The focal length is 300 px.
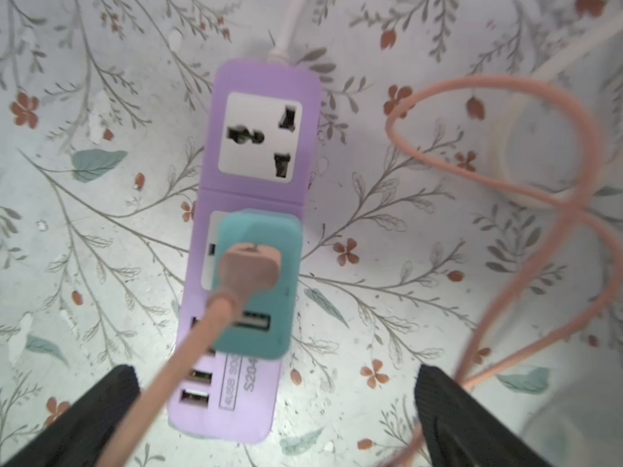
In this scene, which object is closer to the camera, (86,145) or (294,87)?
(294,87)

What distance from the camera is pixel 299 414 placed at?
17.2 cm

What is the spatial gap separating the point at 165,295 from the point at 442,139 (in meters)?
0.170

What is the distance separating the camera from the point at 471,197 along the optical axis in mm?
169

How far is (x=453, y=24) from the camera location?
16.2 centimetres

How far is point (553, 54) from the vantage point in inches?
6.53

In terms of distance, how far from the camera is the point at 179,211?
0.525ft

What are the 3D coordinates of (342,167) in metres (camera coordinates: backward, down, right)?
(-0.164, -0.033, 0.016)

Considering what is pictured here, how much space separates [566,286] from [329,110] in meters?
0.150

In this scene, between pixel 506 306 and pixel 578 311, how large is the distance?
0.117 ft

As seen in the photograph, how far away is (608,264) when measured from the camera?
17.6cm

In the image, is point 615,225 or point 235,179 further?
point 615,225

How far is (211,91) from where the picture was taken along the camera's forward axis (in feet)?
0.512

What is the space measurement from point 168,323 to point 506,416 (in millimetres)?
188

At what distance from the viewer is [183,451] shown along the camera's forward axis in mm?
170

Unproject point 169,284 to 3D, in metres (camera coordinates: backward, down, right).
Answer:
(-0.163, 0.027, -0.080)
